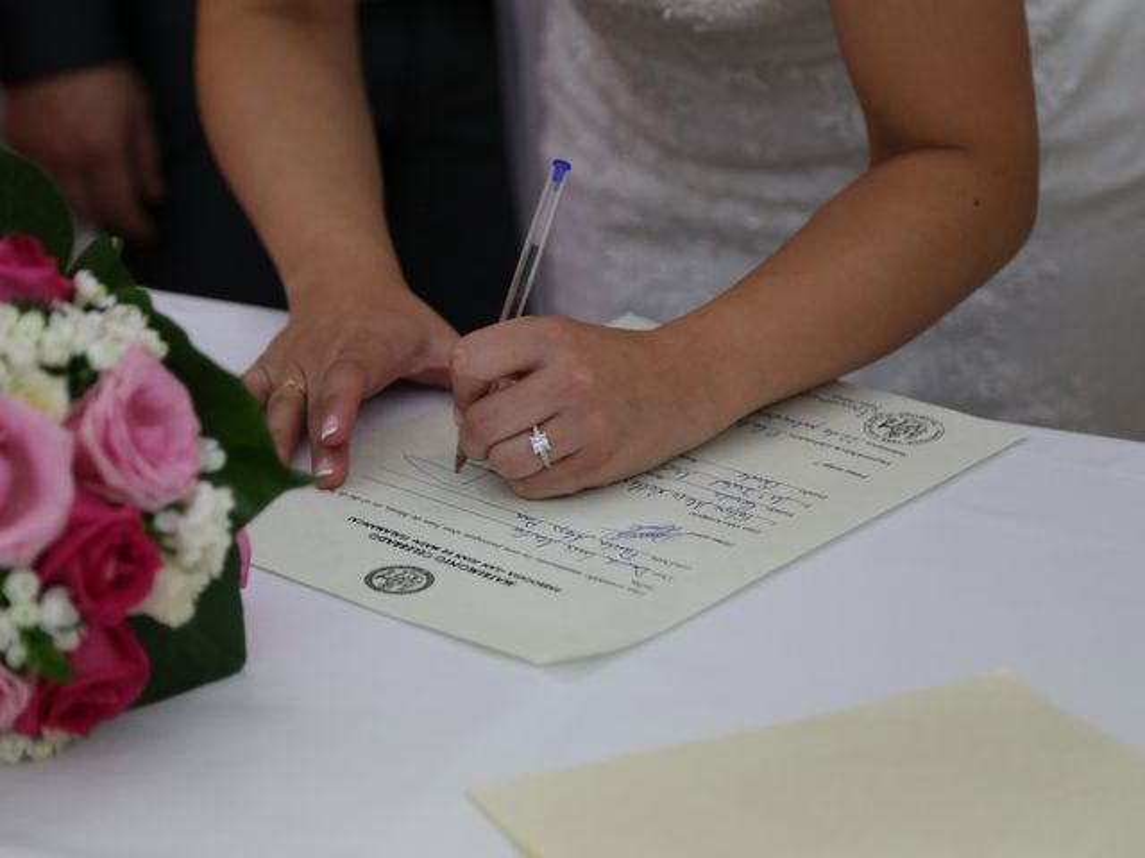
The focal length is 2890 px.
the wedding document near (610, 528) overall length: 0.3m
